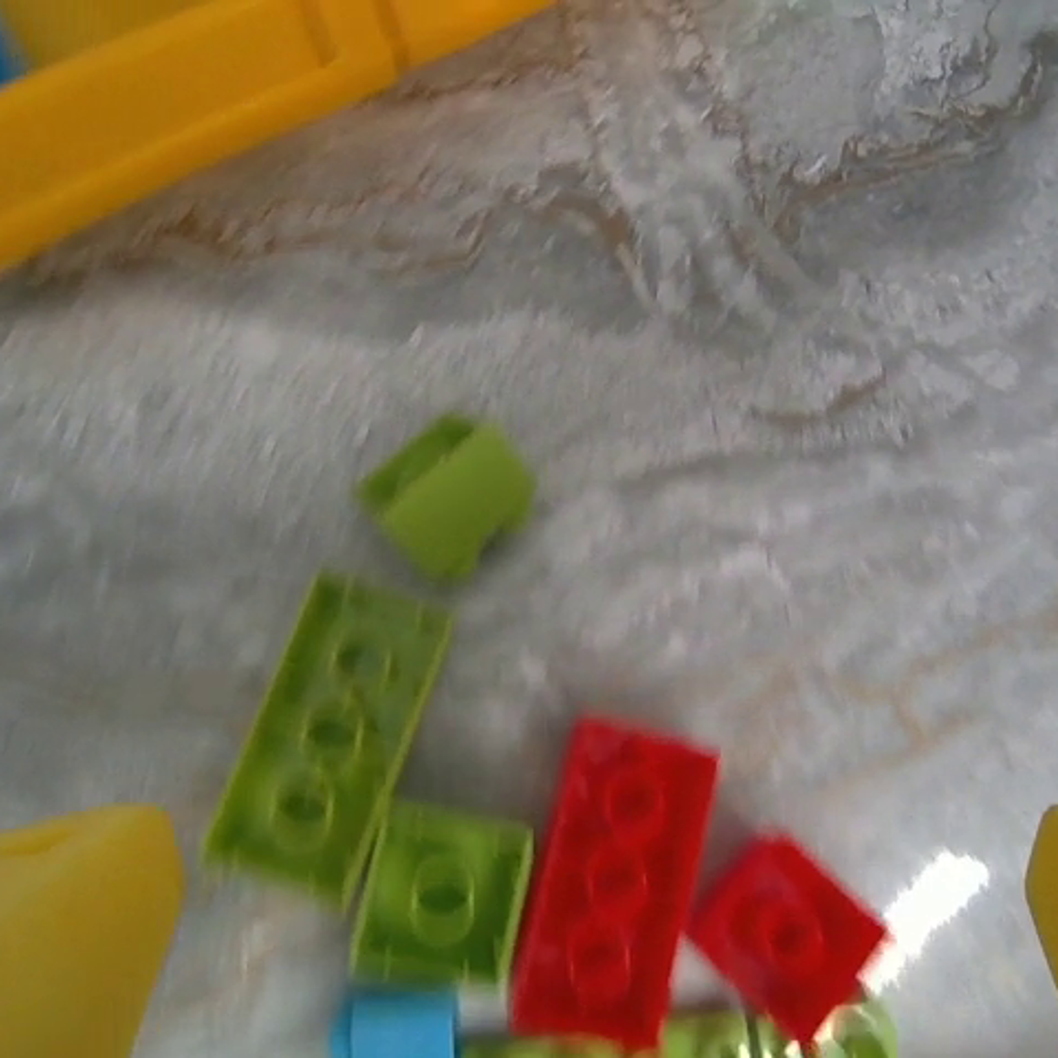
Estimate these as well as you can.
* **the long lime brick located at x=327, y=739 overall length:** 2.5 inches
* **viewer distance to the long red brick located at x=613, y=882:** 7.2 inches
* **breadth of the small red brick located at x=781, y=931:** 1.4 inches
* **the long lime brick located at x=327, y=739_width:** 1.3 inches
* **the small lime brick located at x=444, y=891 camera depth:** 7.0 inches
